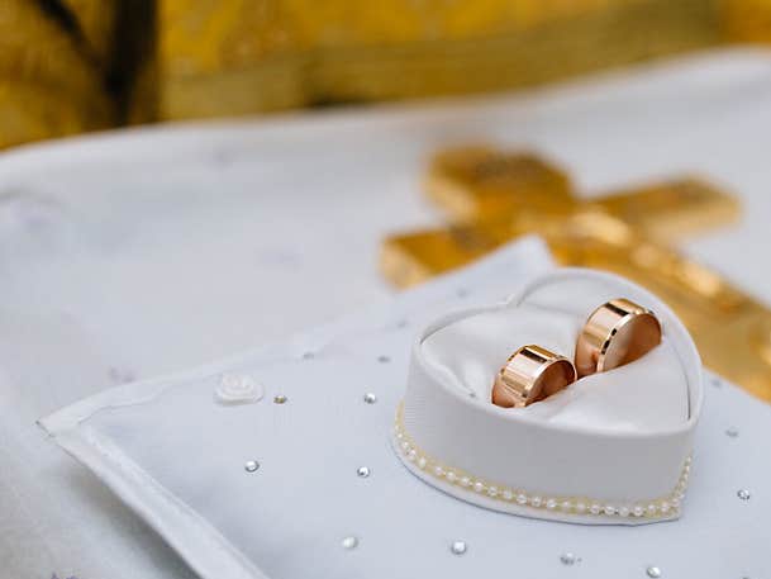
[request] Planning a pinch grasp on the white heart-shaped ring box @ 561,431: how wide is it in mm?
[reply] The real width of the white heart-shaped ring box @ 561,431 is roughly 64 millimeters.
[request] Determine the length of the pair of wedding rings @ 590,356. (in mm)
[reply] At its longest, the pair of wedding rings @ 590,356 measures roughly 42 millimeters.
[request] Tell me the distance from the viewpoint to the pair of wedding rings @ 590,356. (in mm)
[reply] The distance from the camera to the pair of wedding rings @ 590,356 is 359 millimeters.
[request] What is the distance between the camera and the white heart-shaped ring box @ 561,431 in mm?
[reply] The camera is separated from the white heart-shaped ring box @ 561,431 by 335 millimeters.
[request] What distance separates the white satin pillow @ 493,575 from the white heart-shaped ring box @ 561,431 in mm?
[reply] A string stretched from the white satin pillow @ 493,575 to the white heart-shaped ring box @ 561,431 would measure 34 millimeters.
